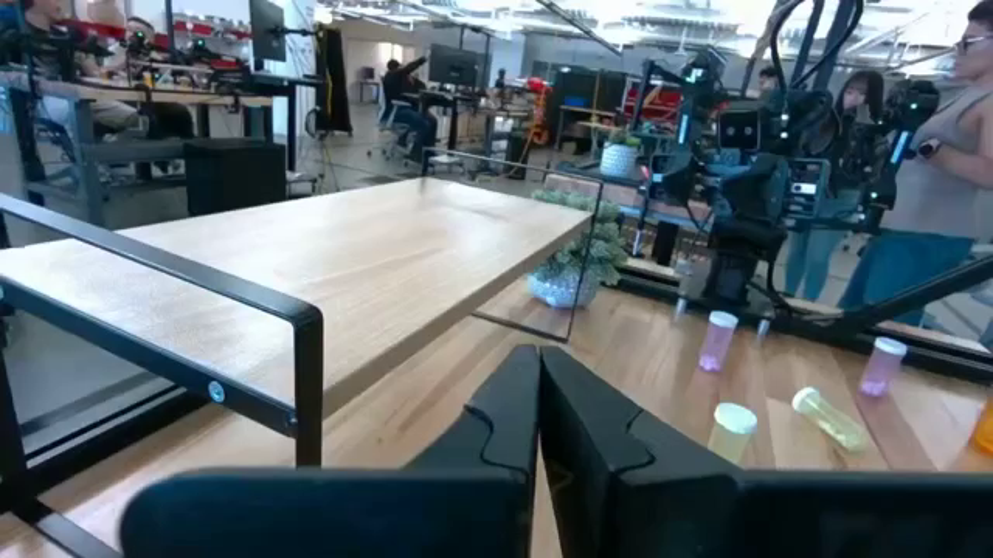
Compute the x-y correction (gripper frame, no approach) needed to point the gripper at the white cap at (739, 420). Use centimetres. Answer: 15.3 cm to the right, 15.0 cm down.
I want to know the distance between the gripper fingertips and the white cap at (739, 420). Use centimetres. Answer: 28.8 cm.
